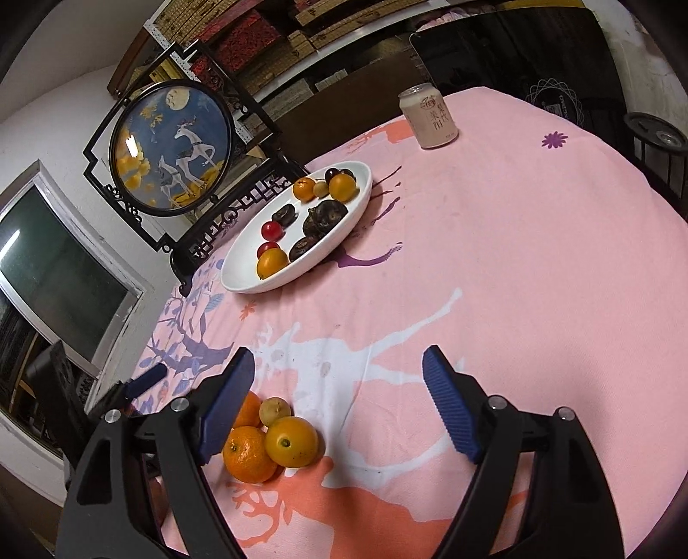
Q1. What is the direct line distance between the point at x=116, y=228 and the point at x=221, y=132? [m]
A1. Just about 1.131 metres.

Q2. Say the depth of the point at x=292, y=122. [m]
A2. It's 1.048 metres away.

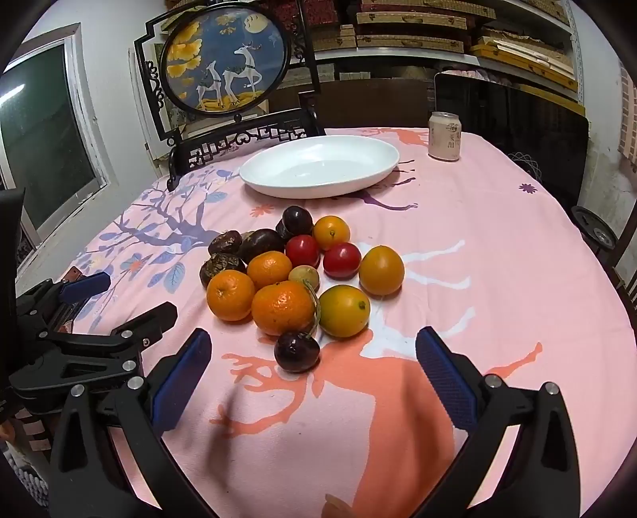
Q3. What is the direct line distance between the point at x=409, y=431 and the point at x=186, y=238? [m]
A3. Just about 0.319 metres.

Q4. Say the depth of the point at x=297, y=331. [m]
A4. It's 0.149 metres away.

